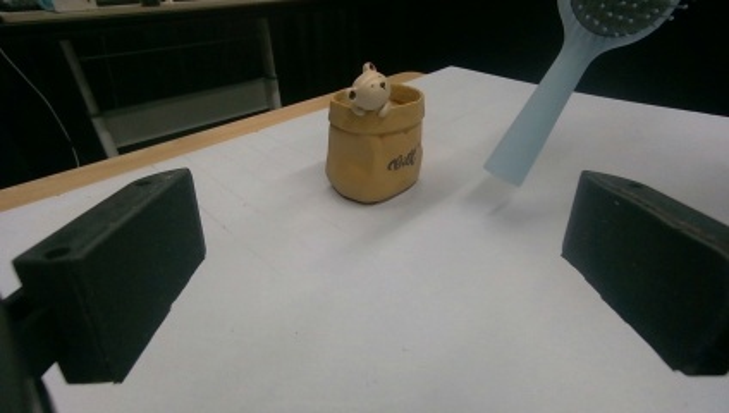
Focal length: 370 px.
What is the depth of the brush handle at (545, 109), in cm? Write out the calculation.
Actual span ≈ 2.3 cm
Edges: (530, 100), (558, 118)
Apparent span = sqrt((558 - 530)^2 + (118 - 100)^2) = 33 px
Distance from the camera = focal length * actual span / apparent span = 370 * 2.3 / 33 = 25.8 cm
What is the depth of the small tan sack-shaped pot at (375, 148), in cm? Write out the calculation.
Actual span ≈ 7.4 cm
Edges: (328, 141), (419, 145)
Apparent span = sqrt((419 - 328)^2 + (145 - 141)^2) = 91 px
Distance from the camera = focal length * actual span / apparent span = 370 * 7.4 / 91 = 30.1 cm
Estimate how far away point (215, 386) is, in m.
0.176
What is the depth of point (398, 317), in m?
0.209
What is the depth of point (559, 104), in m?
0.259
